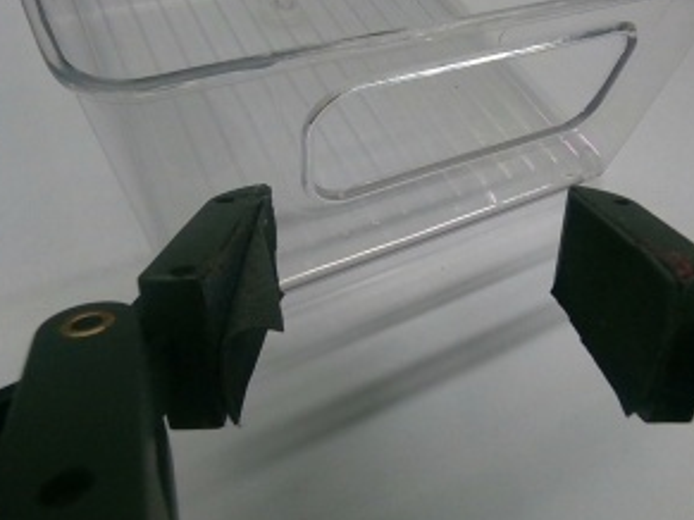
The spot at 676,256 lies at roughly 3.0 inches from the camera.
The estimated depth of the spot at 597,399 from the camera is 5.5 inches.
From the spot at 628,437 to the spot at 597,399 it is 0.5 inches.
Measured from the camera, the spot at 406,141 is 7.3 inches away.
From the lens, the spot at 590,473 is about 5.1 inches away.
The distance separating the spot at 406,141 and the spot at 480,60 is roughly 3.3 inches.
